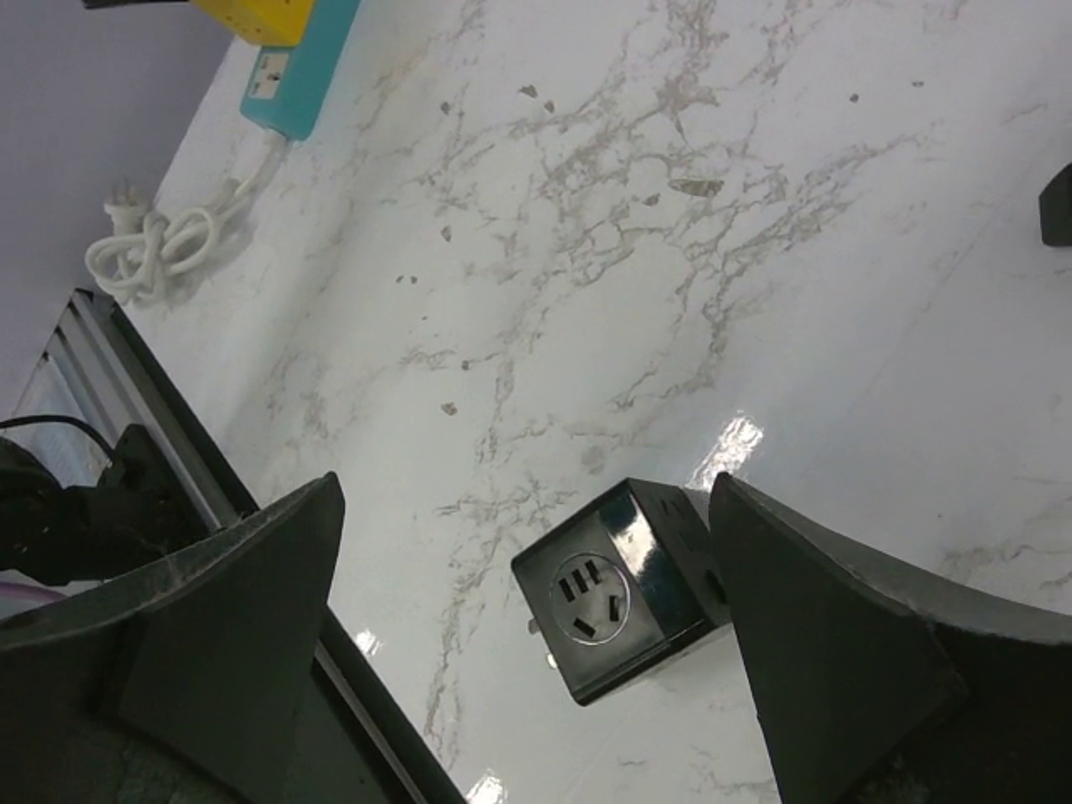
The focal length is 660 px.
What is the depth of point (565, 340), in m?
0.325
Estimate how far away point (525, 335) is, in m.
0.339
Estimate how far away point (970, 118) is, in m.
0.245
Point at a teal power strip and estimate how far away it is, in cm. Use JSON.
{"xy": [288, 84], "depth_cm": 45.3}
